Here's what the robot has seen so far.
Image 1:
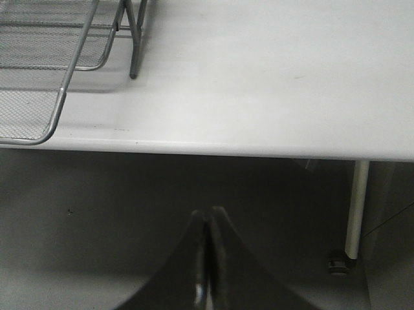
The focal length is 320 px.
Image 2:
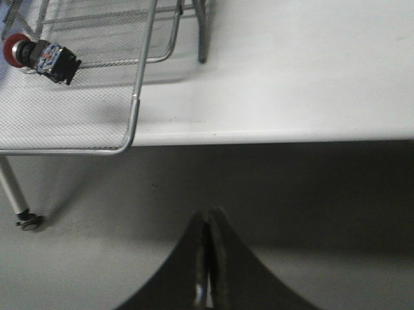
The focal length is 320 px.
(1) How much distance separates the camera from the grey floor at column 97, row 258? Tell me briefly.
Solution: About 1.184 metres.
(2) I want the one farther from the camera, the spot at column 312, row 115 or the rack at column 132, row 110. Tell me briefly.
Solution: The spot at column 312, row 115 sits farther back.
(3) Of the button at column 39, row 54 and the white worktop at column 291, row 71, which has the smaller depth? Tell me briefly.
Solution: The button, I think.
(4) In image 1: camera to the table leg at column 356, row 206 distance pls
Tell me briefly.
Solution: Around 0.914 metres.
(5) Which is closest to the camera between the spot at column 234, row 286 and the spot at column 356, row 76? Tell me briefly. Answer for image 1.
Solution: The spot at column 234, row 286 is closer.
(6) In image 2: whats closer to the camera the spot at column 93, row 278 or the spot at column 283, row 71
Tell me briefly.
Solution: It's the spot at column 283, row 71.
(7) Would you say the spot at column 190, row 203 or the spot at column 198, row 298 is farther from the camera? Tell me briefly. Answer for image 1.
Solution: My answer is the spot at column 190, row 203.
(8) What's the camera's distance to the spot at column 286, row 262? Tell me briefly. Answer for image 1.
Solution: Somewhere near 1.052 metres.
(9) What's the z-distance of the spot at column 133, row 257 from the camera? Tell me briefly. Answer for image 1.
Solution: Roughly 1.075 metres.
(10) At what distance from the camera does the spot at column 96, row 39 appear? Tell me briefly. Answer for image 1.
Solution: 0.500 metres or so.
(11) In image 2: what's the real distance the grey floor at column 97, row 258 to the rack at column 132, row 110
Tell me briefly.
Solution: It comes to 1.049 metres.
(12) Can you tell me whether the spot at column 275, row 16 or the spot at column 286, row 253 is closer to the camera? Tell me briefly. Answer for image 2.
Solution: the spot at column 275, row 16
